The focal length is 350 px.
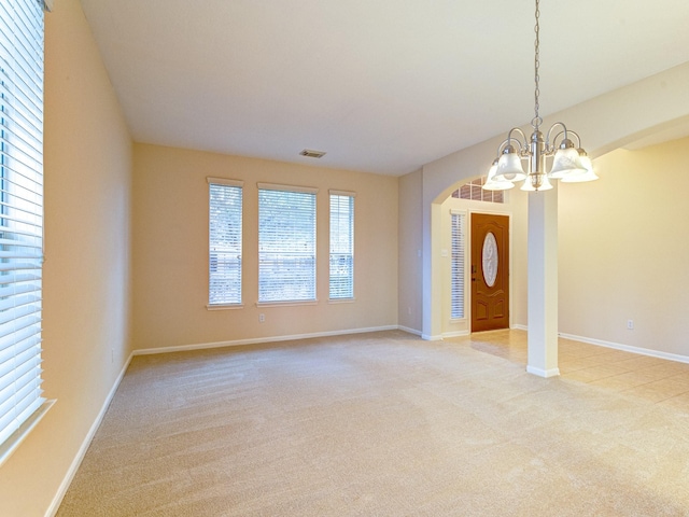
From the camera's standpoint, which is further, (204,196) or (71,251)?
(204,196)

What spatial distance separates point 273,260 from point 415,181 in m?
2.83

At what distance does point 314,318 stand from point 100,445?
3.69 meters

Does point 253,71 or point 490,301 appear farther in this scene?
point 490,301

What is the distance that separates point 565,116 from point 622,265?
2729mm

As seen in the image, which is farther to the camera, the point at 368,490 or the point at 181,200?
the point at 181,200

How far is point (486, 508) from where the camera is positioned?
1.81m

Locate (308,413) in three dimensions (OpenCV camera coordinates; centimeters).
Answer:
(-31, 131, 295)

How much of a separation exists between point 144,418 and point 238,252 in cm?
284

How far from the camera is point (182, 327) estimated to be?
4.99 m

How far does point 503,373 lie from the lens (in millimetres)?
3963

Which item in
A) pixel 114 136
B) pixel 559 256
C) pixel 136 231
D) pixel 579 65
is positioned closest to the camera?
pixel 579 65

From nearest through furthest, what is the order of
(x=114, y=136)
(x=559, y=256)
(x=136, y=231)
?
(x=114, y=136) < (x=136, y=231) < (x=559, y=256)

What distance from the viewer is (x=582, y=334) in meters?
5.55

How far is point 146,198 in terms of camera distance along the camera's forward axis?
4.80 m

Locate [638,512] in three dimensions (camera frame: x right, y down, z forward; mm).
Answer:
(1513, 1303, 1789)

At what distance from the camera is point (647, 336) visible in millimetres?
4789

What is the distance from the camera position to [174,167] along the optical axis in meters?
4.96

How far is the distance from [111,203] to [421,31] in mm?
3042

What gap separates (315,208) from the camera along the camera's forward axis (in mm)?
5867

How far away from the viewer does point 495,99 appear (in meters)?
3.46

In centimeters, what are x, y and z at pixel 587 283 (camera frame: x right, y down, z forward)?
(383, 40, 549)

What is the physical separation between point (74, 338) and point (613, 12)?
3986 mm
